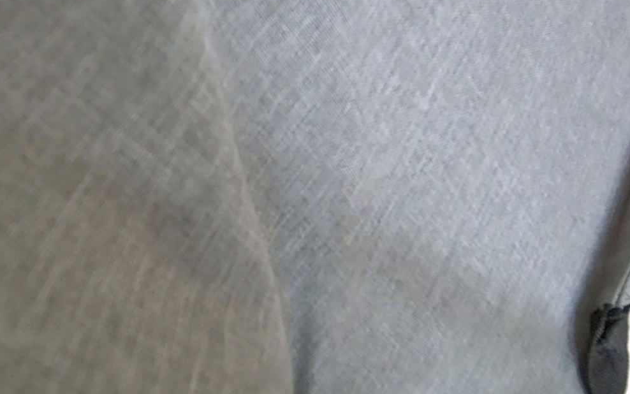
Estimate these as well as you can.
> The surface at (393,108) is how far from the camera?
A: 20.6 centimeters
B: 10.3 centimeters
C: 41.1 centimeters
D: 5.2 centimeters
B
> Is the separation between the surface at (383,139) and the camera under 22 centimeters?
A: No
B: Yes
B
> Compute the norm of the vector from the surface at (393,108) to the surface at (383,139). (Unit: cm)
0.7 centimeters
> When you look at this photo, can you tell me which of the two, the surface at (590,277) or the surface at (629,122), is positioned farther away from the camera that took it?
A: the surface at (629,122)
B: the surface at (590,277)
A
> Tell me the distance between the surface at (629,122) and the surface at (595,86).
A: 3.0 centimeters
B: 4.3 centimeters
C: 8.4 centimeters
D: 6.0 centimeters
D
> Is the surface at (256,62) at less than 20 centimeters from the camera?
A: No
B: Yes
B
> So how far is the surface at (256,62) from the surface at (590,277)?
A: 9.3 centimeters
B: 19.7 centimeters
B
